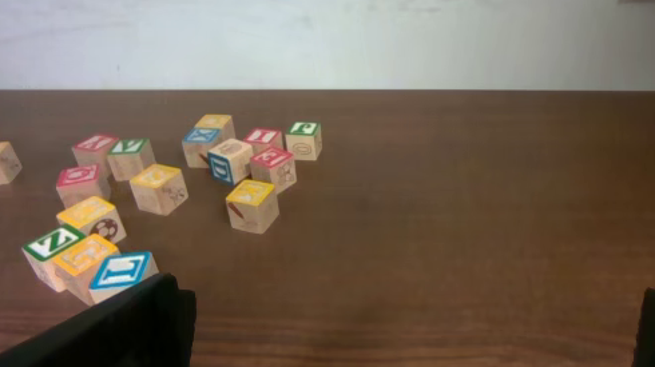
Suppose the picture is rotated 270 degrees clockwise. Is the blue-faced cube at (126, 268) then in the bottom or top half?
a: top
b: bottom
b
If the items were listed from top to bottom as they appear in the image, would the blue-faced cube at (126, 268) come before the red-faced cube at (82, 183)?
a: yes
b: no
b
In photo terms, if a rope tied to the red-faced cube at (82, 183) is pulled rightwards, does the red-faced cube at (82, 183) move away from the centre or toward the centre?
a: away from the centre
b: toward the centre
b
